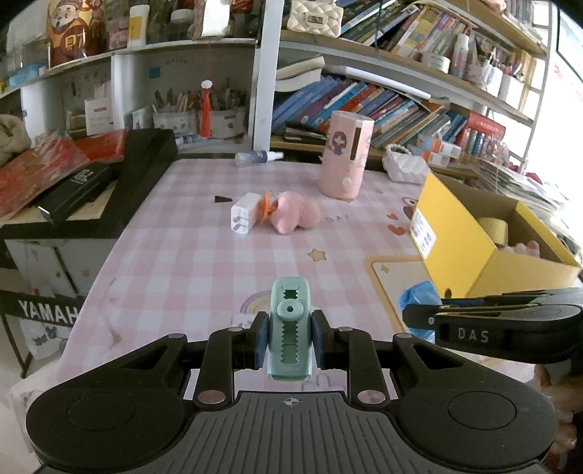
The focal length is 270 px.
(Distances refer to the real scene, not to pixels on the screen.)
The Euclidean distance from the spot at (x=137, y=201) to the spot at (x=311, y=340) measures 44.7 cm.
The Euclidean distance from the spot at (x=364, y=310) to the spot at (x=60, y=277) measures 122.1 cm.
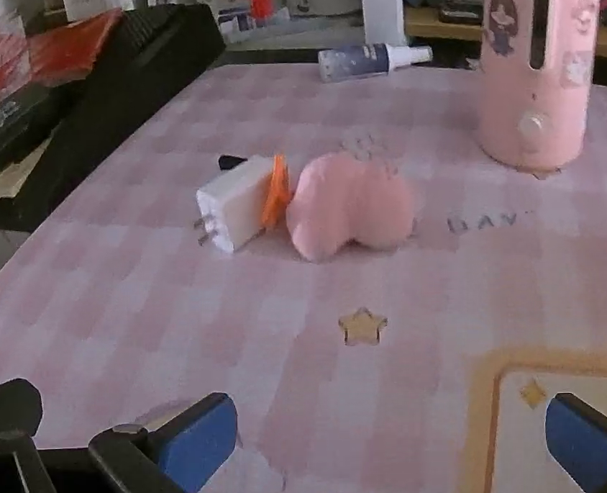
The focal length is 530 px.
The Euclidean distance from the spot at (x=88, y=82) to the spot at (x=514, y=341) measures 51.1 cm.
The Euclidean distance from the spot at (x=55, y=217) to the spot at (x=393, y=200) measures 29.6 cm.
